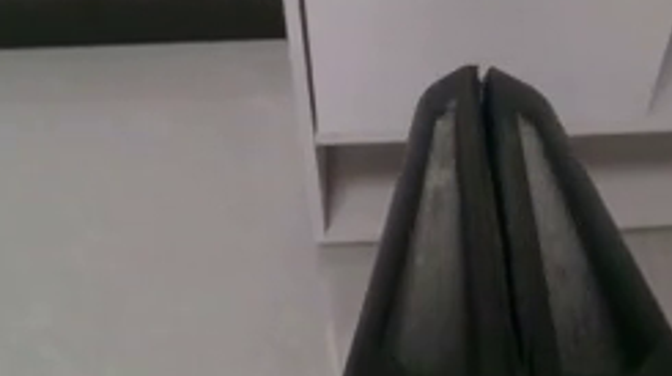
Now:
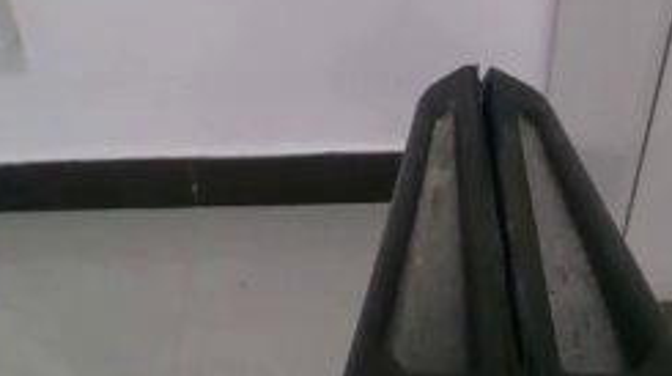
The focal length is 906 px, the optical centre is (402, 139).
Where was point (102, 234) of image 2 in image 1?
out of view
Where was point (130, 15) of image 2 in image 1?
out of view
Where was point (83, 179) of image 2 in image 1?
out of view
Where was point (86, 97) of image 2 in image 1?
out of view
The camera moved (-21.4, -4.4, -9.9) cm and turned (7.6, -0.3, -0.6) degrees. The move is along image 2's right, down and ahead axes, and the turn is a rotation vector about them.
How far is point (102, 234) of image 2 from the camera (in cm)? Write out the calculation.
Same point in image 1: out of view, so can't triangulate
Estimated depth ≈ 90.4 cm
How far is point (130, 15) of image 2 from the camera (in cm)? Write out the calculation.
Same point in image 1: out of view, so can't triangulate
Estimated depth ≈ 79.0 cm
